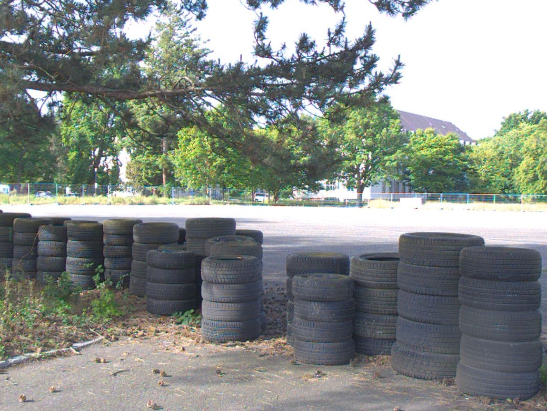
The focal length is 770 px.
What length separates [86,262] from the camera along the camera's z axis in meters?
11.4

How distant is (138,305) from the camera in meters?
10.2

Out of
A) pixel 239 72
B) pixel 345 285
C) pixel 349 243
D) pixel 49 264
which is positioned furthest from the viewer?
pixel 349 243

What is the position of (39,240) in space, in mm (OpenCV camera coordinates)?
(-3721, 523, 12288)

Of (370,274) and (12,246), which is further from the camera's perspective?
(12,246)

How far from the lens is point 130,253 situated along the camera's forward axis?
37.2ft

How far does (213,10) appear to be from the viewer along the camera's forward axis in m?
11.9

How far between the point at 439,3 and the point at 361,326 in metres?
3.88

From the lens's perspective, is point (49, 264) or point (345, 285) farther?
point (49, 264)

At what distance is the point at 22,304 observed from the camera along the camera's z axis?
361 inches

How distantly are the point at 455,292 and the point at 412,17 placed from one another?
3829 millimetres

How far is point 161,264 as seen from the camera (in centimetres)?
929

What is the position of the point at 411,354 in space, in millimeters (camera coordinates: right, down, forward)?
(1181, 1212, 6626)

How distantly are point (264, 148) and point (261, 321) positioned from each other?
9.34 feet

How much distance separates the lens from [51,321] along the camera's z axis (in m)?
8.11

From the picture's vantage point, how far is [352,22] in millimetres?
10723

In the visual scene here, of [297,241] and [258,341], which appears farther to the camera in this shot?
[297,241]

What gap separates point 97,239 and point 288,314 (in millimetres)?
3623

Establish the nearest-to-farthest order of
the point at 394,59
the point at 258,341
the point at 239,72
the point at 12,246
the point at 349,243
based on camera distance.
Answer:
the point at 258,341 < the point at 394,59 < the point at 239,72 < the point at 12,246 < the point at 349,243

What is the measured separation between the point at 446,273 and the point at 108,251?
6.30 meters

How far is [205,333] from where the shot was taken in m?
8.24

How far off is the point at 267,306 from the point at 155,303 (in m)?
1.37

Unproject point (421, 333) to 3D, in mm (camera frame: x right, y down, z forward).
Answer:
(1253, 1036, 6544)
